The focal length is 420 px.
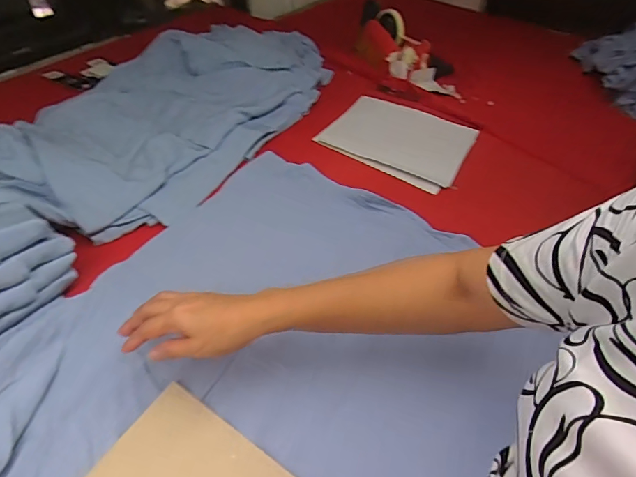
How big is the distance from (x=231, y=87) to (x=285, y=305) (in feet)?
1.920

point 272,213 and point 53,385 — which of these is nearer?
point 53,385

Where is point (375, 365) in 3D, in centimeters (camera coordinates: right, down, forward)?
(6.7, 14.7, 48.7)

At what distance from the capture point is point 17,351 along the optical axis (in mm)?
468

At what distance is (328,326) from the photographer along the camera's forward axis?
16.74 inches

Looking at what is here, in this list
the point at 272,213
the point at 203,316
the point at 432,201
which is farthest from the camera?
the point at 432,201

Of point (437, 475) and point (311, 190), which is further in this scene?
point (311, 190)

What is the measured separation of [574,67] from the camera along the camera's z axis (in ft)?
3.416

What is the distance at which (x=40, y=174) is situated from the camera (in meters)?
0.595

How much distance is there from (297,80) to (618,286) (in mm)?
779

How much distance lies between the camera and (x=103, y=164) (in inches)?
25.81

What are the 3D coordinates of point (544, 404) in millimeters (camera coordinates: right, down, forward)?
(147, 108, 271)

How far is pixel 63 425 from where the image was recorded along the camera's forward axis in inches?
17.24

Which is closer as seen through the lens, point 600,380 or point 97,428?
point 600,380

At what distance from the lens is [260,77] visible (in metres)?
0.889

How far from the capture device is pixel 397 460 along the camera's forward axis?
0.434m

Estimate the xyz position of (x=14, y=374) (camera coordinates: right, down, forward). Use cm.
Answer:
(-32.7, 14.6, 45.1)

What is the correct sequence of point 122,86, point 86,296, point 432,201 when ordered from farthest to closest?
point 122,86
point 432,201
point 86,296

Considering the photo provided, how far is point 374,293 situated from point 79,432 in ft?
1.111

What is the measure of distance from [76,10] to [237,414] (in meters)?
1.501

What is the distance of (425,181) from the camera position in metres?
0.733

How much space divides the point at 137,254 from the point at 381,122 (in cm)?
53.5

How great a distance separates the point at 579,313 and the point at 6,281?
55.5 centimetres
